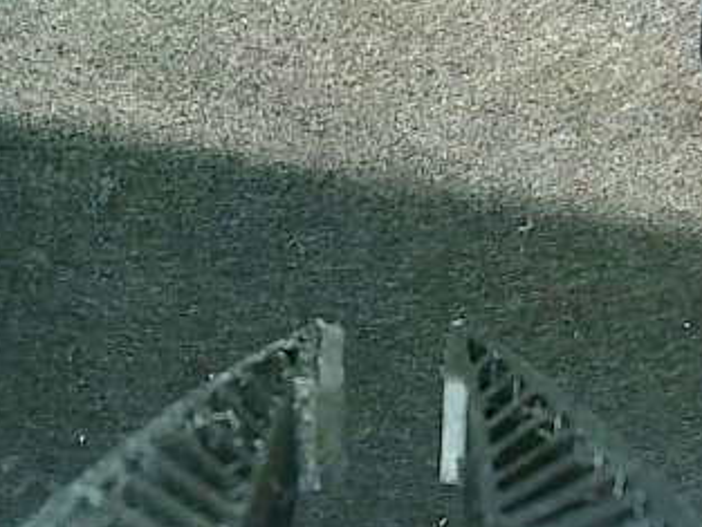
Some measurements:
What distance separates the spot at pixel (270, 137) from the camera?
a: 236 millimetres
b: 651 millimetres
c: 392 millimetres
a
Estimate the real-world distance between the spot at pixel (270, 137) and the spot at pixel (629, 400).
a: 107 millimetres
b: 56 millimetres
a
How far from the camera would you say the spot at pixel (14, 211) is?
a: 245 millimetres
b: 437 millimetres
a
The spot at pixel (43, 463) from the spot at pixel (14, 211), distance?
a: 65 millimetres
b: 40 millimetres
a
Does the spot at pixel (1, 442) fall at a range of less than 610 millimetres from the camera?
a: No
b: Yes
b
